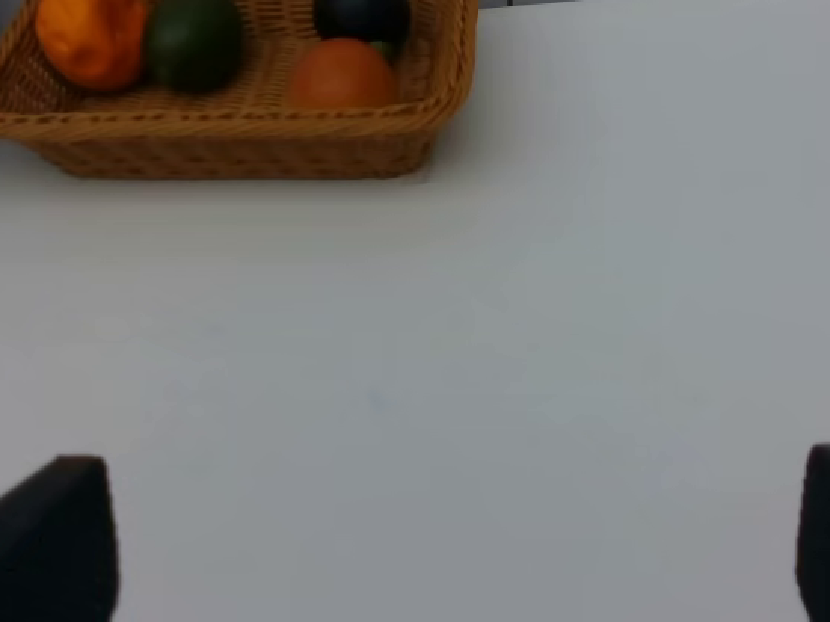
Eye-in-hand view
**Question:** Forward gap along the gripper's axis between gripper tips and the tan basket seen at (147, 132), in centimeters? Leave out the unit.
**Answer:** 39.0

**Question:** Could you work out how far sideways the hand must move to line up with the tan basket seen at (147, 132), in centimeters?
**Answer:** 14.5 left

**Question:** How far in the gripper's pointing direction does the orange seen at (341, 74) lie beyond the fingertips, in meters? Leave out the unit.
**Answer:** 0.440

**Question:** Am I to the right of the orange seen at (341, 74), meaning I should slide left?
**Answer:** Yes.

